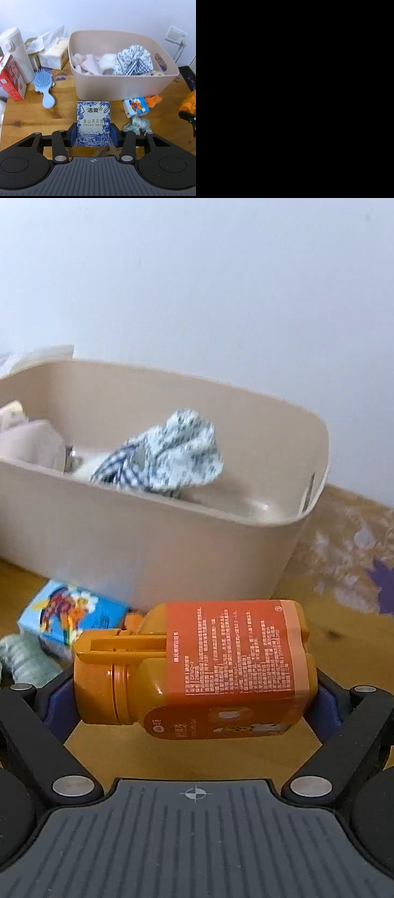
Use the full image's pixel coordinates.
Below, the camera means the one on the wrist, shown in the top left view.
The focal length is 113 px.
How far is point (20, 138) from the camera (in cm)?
23.3
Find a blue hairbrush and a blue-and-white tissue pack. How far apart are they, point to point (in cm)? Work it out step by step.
Blue hairbrush: at (44, 84), depth: about 29.7 cm
Blue-and-white tissue pack: at (93, 123), depth: about 13.9 cm
Offset across the image: about 15.6 cm
Depth offset = 29.7 - 13.9 = 15.8 cm
Distance = sqrt(offset across the image^2 + depth offset^2) = sqrt(15.6^2 + 15.8^2) = 22.2 cm
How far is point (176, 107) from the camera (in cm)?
32.5
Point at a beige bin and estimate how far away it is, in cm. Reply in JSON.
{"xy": [124, 89], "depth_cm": 24.9}
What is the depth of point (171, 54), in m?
0.531
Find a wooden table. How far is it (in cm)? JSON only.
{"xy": [64, 114], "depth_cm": 28.1}
